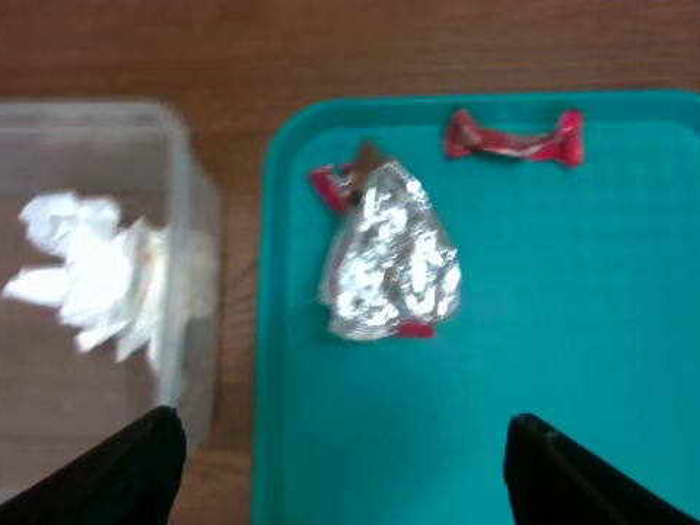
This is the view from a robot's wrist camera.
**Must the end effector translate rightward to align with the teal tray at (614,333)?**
Yes.

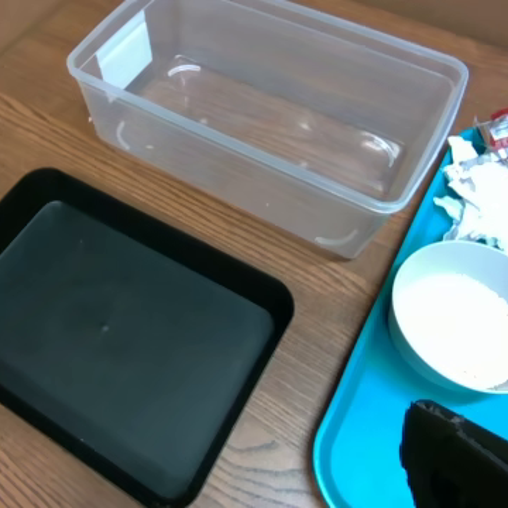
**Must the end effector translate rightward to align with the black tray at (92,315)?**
No.

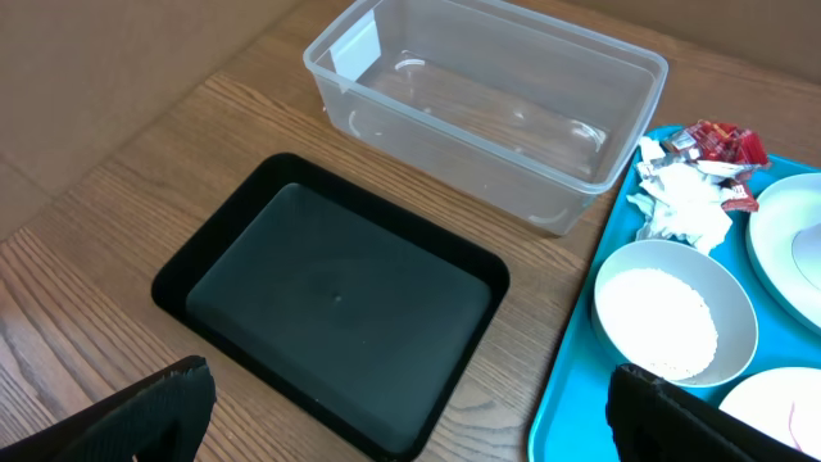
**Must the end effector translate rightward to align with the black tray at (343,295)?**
No.

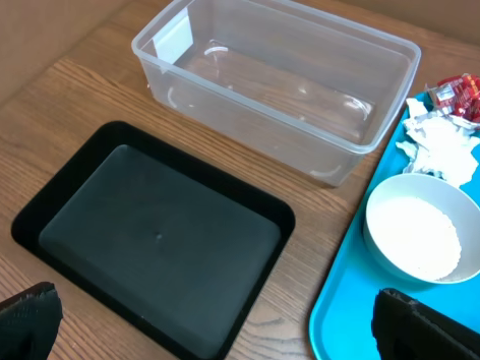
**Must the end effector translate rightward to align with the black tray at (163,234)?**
No.

